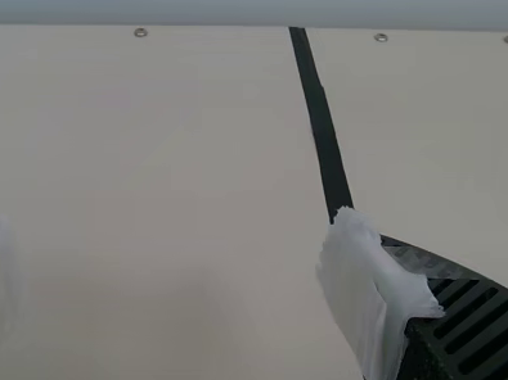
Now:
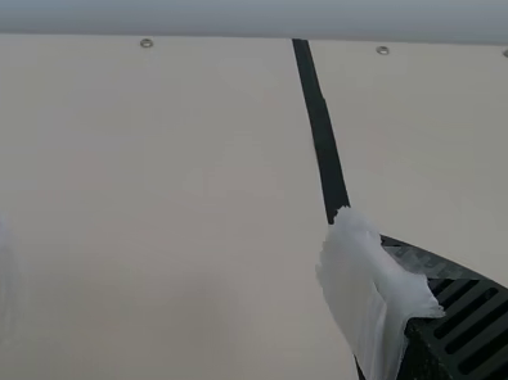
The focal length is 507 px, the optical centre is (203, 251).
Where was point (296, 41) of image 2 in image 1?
[293, 29]
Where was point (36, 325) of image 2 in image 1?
[30, 322]
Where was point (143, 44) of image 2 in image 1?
[137, 33]
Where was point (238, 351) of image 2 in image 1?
[238, 346]
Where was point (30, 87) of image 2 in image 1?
[22, 79]
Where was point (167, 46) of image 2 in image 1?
[162, 36]
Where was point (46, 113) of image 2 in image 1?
[39, 105]
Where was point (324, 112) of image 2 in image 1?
[323, 101]
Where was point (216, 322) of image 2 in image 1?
[215, 317]
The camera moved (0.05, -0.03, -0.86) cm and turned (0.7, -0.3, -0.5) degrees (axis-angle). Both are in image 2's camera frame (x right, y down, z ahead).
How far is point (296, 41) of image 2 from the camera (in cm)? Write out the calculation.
Match in image 1: (293, 29)
Lens distortion: small
With the camera's turn undone = (293, 29) rotated by (-0.7, 0.3, 0.5) degrees = (297, 37)
Parallax in y = 37 - 41 = -4 px, too small to triangulate
Depth by eye: about 55.2 cm
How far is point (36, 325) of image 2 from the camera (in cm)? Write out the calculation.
Match in image 1: (30, 322)
Lens distortion: small
With the camera's turn undone = (30, 322) rotated by (-0.7, 0.3, 0.5) degrees = (32, 327)
Parallax in x = 32 - 36 = -4 px, too small to triangulate
Depth by eye: about 33.0 cm
